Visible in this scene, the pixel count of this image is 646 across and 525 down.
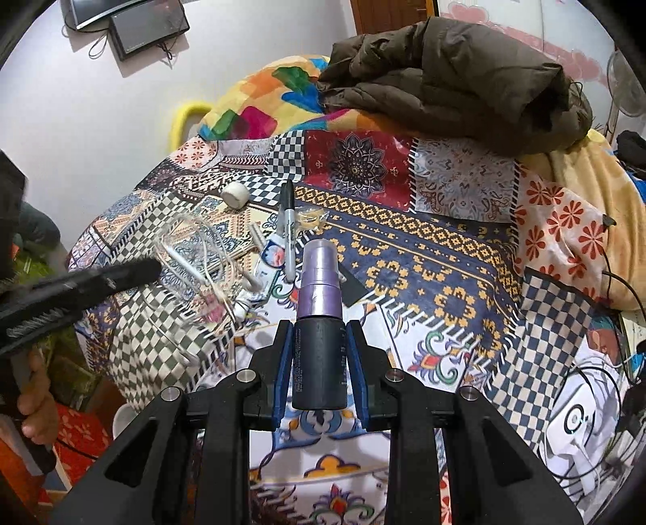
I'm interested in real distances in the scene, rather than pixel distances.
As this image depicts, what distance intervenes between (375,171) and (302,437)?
1.191 ft

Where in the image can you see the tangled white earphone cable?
(202, 263)

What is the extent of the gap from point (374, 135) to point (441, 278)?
0.819 feet

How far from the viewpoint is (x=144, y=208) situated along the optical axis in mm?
410

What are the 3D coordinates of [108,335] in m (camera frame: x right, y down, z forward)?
(-0.326, 0.108, 0.278)

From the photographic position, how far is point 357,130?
350mm

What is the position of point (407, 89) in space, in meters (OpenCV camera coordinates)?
(0.128, -0.247, 0.264)

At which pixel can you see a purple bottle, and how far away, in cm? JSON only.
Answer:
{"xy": [319, 291], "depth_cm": 11.8}

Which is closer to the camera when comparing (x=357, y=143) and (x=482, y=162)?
(x=482, y=162)

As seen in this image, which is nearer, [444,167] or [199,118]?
[444,167]

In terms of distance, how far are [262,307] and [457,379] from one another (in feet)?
0.631

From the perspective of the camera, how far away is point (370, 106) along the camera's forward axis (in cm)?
32.7

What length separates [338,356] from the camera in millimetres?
105

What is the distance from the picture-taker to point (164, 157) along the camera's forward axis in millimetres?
1053

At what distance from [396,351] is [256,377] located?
5.82 inches

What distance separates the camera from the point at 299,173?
1.480 feet

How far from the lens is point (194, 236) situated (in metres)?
0.345

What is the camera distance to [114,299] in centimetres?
30.8

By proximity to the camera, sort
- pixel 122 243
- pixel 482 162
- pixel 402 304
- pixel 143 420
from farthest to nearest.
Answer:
pixel 122 243 → pixel 482 162 → pixel 402 304 → pixel 143 420

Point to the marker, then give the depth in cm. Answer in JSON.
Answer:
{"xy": [288, 230], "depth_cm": 27.1}
